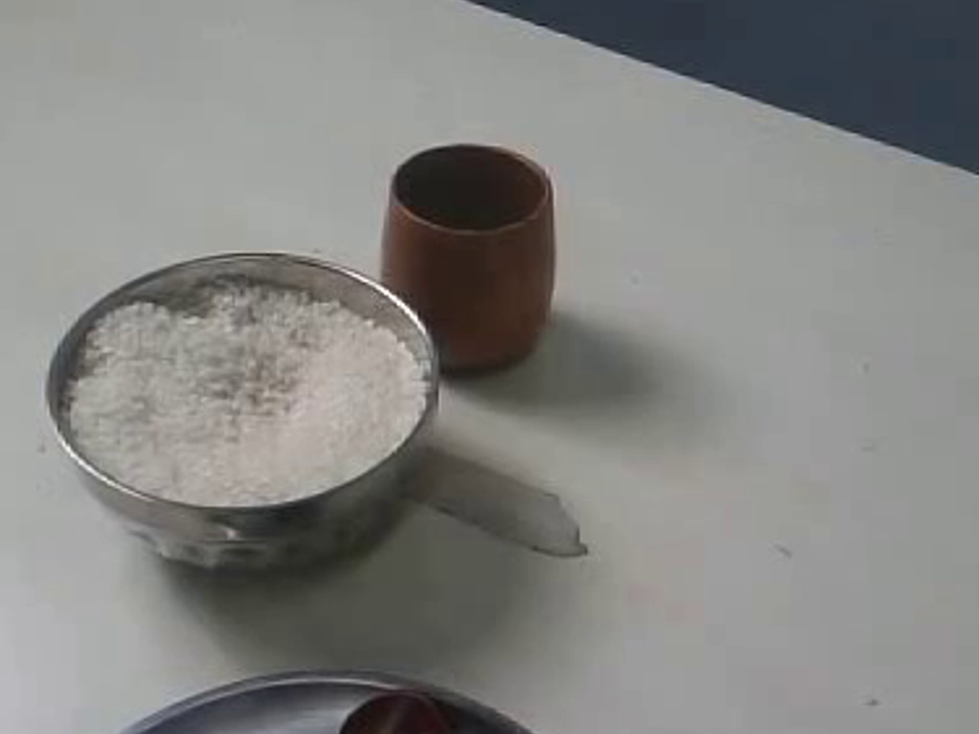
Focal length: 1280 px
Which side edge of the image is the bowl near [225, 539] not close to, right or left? right
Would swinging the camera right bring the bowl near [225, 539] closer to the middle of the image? no
